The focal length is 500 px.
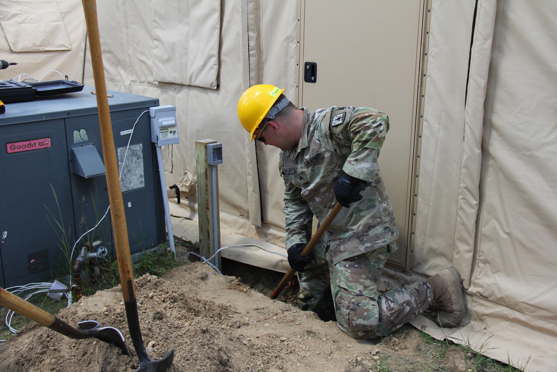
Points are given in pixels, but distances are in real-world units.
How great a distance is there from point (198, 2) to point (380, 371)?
349cm

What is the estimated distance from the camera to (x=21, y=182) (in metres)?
3.32

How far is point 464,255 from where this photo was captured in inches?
124

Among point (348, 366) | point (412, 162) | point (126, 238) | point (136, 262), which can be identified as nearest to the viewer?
point (126, 238)

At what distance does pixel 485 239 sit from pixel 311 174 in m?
1.15

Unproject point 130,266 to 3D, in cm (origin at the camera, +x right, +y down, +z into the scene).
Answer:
(-67, 36, 224)

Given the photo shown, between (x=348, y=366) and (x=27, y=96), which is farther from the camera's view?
(x=27, y=96)

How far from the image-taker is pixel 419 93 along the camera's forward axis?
10.3 feet

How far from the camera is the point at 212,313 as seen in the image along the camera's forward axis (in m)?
3.13

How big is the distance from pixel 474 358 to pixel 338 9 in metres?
2.38

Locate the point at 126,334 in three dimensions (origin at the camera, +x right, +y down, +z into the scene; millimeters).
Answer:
(-823, 806, 2691)

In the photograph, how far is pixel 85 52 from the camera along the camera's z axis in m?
6.28

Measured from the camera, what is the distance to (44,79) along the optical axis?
7.84 metres

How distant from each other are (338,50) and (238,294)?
1.87m

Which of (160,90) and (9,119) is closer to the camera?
(9,119)

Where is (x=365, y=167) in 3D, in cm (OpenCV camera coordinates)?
(49, -10, 278)

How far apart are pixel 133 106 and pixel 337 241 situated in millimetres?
1851

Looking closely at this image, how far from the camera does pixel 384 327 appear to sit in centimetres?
308

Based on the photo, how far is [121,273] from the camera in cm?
222

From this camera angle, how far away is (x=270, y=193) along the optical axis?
4.36 m

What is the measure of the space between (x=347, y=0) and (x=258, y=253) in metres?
2.17

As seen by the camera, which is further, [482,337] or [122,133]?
[122,133]

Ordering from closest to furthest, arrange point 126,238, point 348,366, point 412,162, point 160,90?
point 126,238 → point 348,366 → point 412,162 → point 160,90
